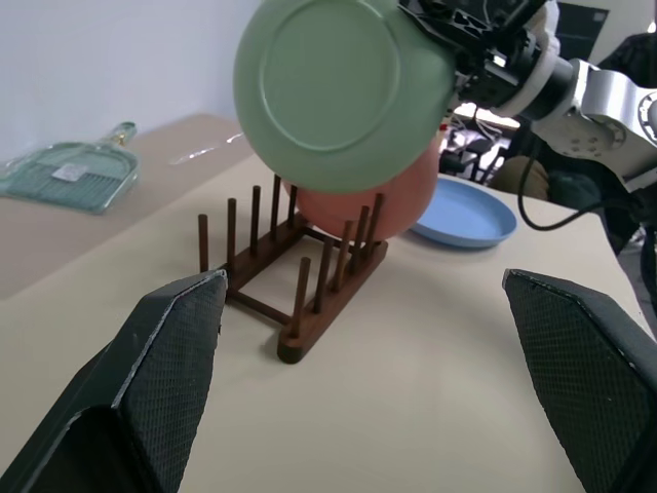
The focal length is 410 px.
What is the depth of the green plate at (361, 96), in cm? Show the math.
Real size ~ 17.6 cm
Edges: (235, 96), (450, 96)
Size in the image = 450 - 235 = 215 px
Depth = focal length * real size / size in the image = 410 * 17.6 / 215 = 33.6 cm
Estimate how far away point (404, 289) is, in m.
0.437
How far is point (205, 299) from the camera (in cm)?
8.9
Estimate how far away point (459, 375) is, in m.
0.341
